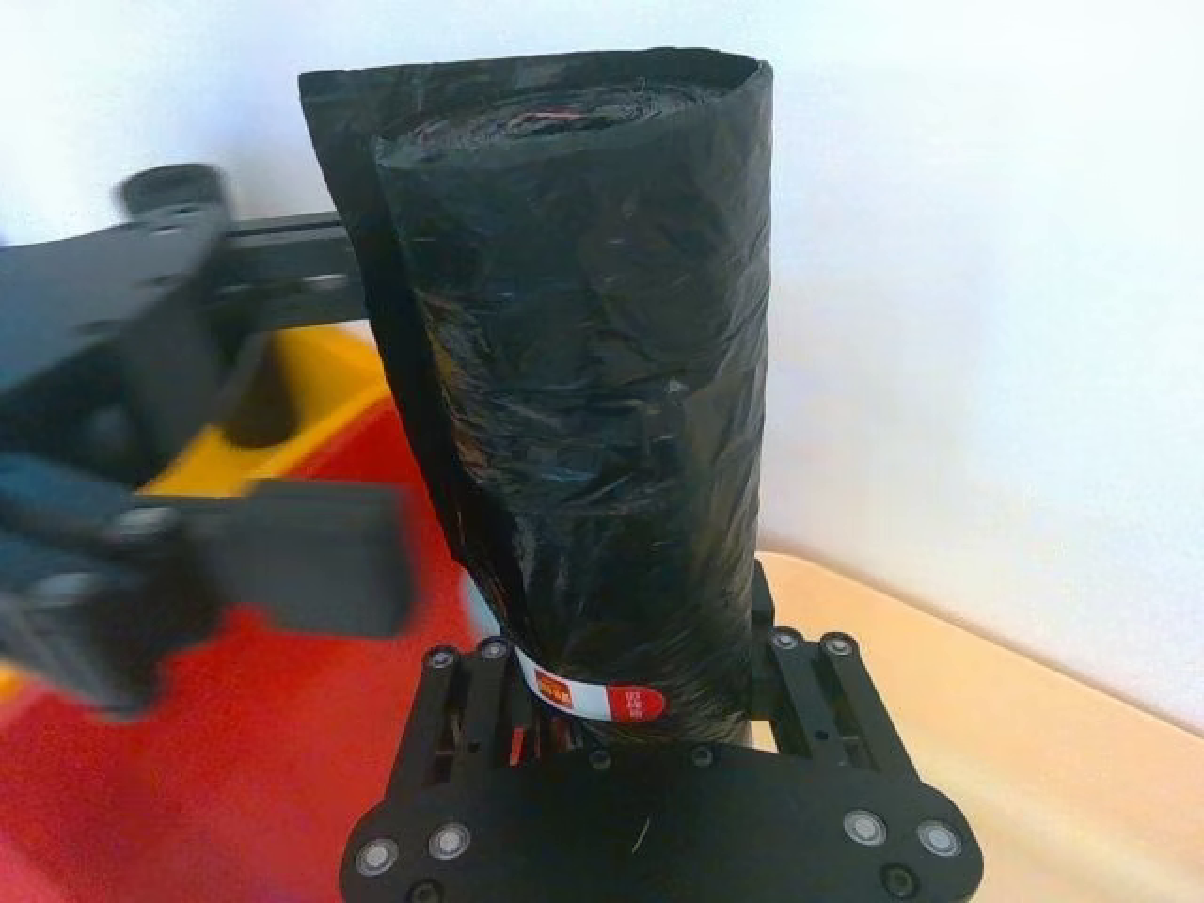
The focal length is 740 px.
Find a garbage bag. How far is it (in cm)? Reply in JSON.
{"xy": [557, 215], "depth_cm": 7.2}
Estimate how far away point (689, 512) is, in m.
0.10
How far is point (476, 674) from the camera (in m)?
0.14
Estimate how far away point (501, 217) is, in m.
0.07
